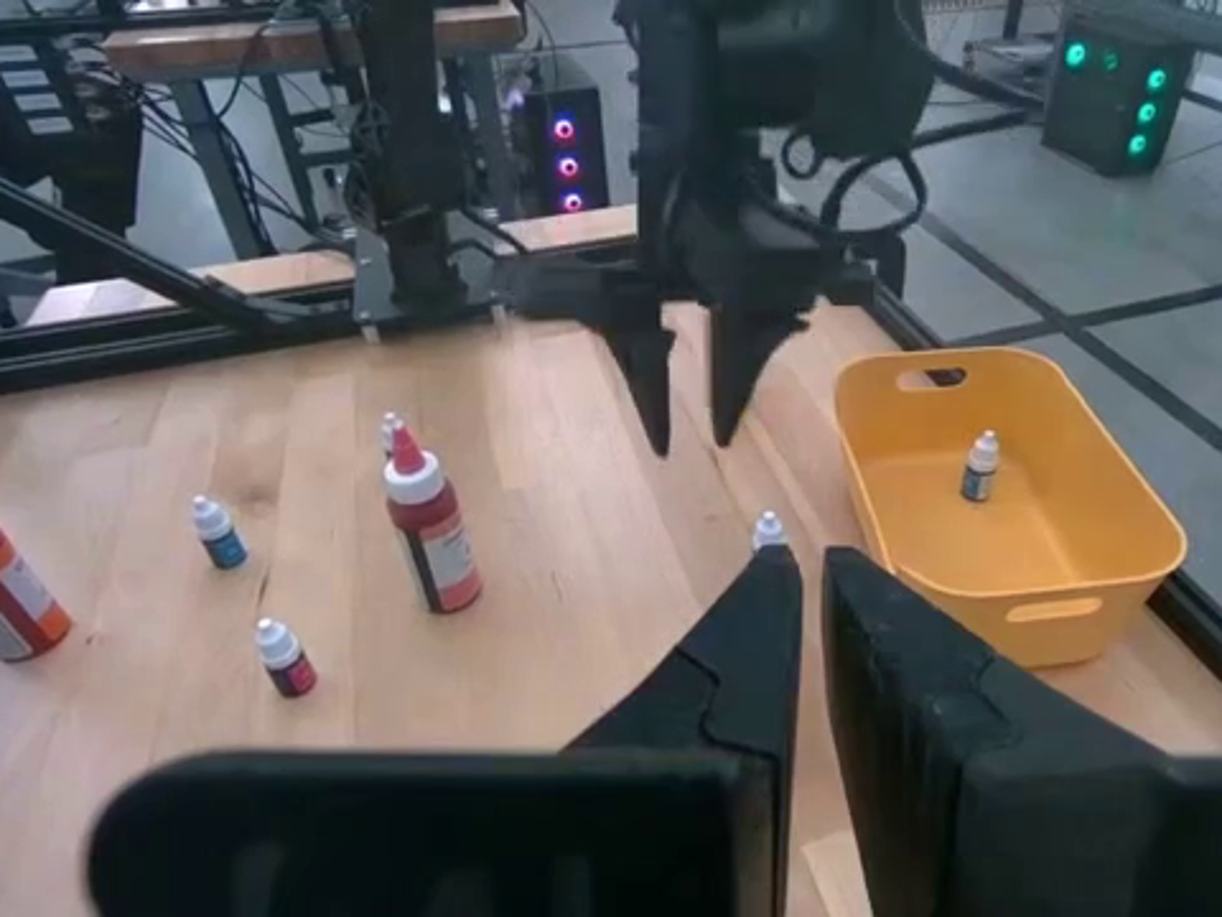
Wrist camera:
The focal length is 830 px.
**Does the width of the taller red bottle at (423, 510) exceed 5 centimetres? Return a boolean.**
False

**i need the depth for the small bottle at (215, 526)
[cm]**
48.7

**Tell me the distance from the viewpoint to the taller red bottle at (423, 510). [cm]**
42.6

